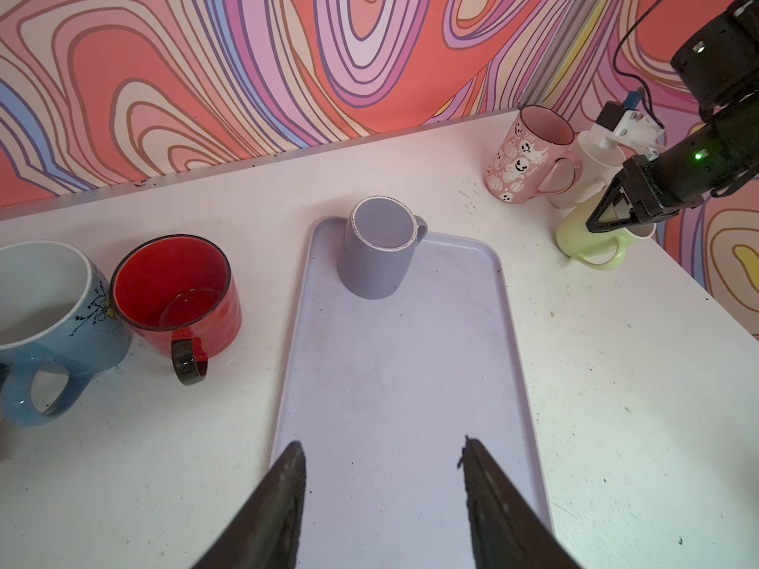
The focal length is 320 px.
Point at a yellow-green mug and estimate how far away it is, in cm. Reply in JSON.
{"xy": [582, 243], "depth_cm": 46.9}
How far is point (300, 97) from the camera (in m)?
0.473
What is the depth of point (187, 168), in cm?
45.8
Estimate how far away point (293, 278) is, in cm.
39.0
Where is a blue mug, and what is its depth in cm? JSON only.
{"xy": [23, 309], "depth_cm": 25.8}
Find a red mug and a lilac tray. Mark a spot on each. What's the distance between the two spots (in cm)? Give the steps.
Red mug: at (174, 295), depth ≈ 32.9 cm
Lilac tray: at (402, 378), depth ≈ 35.5 cm
Offset across the image ≈ 25.3 cm
Depth offset = 35.5 − 32.9 = 2.6 cm
Straight-line distance = √(offset across the image² + depth offset²) = √(25.3² + 2.6²) = 25.4 cm
